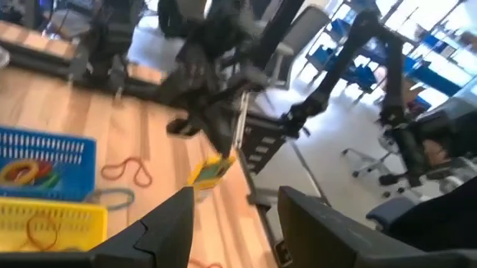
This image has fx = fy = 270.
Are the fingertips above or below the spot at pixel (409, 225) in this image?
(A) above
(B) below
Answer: A
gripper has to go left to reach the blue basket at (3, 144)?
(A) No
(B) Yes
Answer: B
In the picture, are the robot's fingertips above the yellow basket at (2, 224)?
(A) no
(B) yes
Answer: B
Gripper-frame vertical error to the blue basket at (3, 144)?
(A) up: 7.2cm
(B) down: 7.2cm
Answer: B
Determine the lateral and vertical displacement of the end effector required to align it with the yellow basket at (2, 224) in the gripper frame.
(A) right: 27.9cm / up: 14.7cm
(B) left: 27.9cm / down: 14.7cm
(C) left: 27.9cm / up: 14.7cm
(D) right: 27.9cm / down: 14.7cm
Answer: B
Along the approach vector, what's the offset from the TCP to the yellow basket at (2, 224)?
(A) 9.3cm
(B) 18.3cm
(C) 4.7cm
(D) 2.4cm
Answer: B
